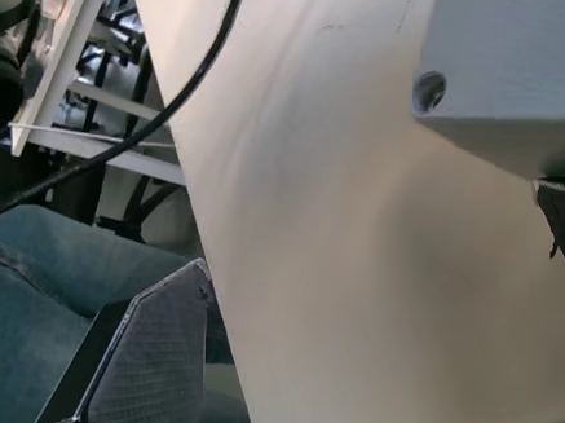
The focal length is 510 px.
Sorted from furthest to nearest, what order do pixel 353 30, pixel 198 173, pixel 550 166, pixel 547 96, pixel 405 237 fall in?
pixel 198 173
pixel 353 30
pixel 405 237
pixel 550 166
pixel 547 96

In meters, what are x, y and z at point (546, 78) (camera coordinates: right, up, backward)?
(0.035, 0.018, -0.064)

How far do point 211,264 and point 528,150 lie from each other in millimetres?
202

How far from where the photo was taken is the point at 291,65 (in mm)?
246

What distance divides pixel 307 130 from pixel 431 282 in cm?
10.6

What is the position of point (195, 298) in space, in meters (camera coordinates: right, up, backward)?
(-0.018, -0.018, -0.108)

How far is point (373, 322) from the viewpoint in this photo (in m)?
0.15

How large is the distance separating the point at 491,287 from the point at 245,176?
160mm

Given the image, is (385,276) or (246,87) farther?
(246,87)

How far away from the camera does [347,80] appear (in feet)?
0.67

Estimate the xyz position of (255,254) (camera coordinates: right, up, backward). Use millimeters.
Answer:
(-12, -19, -229)

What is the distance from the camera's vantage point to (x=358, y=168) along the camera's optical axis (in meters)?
0.18

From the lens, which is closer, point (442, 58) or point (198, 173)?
point (442, 58)

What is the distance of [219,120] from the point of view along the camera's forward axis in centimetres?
29.6

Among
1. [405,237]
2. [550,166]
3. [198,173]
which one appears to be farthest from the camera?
[198,173]

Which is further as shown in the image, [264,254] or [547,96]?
[264,254]

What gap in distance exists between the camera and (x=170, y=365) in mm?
89

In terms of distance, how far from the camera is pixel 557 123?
64mm

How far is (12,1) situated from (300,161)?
15.8 cm

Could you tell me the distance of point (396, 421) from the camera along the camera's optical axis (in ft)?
0.45

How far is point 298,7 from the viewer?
256 mm

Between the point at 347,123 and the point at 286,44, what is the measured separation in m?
0.08
